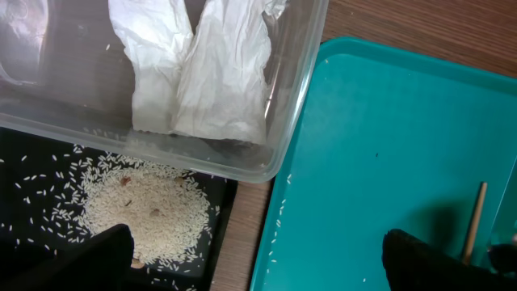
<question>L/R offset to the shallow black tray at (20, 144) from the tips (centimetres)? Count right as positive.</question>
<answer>-25.4</answer>
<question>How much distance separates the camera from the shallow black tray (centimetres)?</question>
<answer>27.7</answer>
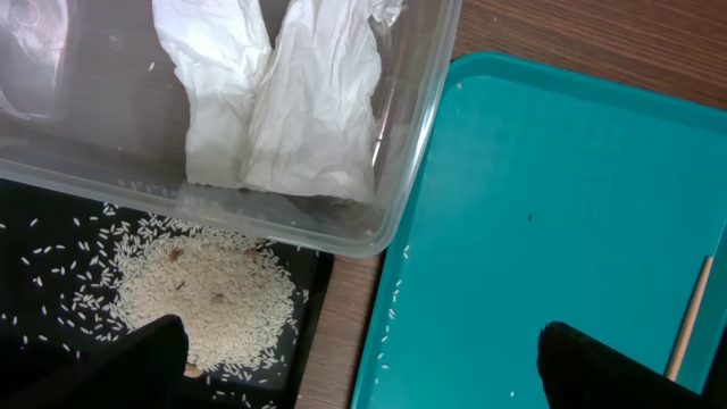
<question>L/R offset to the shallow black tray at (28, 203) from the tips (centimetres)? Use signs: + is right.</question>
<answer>-25.5</answer>
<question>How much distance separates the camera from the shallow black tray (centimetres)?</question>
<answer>27.7</answer>
